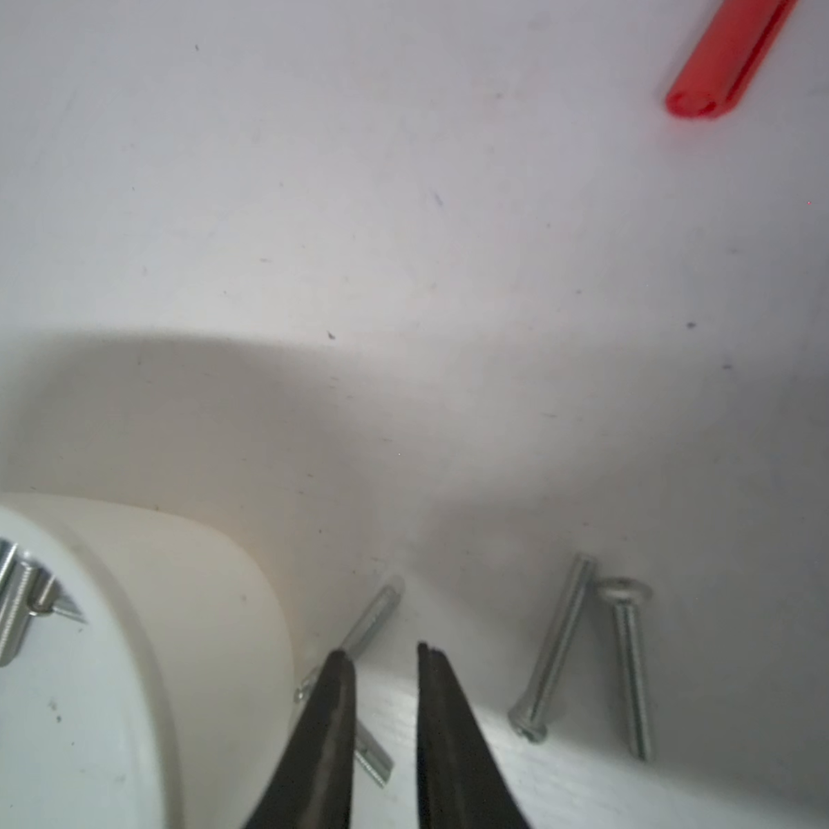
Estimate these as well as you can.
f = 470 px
Q: Should the end effector go left or right so it's aligned with the screw at (x=526, y=715)?
A: right
Q: Teleop question: on the wrist feed, do I drive up or down to aim at the screw at (x=526, y=715)?
A: down
Q: How far away along the pointing direction is the screw at (x=526, y=715) from the gripper fingertips?
A: about 8 millimeters
